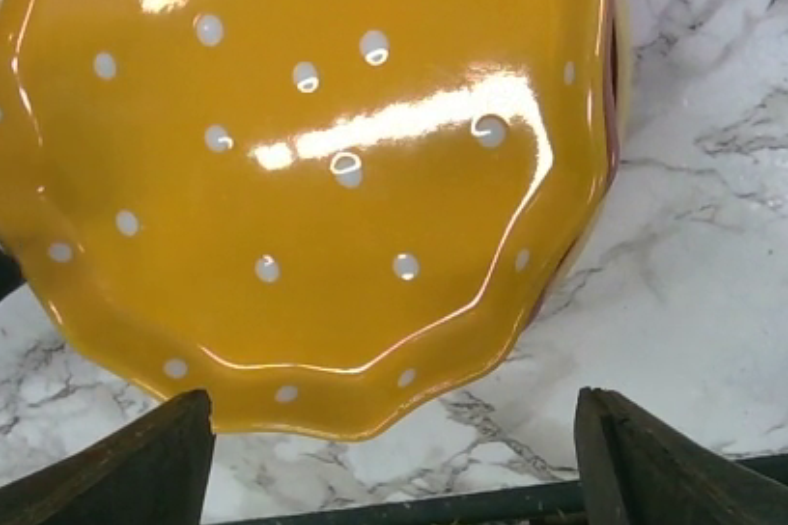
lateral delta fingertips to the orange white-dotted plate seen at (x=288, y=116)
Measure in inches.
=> 1.3 in left
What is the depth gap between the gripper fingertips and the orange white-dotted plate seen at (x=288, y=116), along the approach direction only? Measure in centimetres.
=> roughly 9.8 cm
